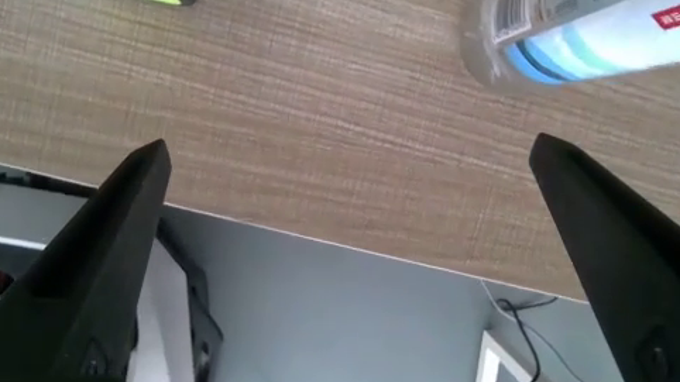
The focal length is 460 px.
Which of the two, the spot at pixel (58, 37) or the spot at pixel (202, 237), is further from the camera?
The spot at pixel (202, 237)
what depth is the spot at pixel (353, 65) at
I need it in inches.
9.7 inches
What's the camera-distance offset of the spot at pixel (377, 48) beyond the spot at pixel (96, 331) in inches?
6.8 inches
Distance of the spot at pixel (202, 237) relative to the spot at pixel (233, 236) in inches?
2.7 inches
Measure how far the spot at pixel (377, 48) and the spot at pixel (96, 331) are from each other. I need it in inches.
8.2 inches
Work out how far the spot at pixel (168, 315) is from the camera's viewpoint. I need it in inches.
30.1 inches
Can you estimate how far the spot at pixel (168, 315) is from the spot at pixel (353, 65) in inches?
26.0 inches
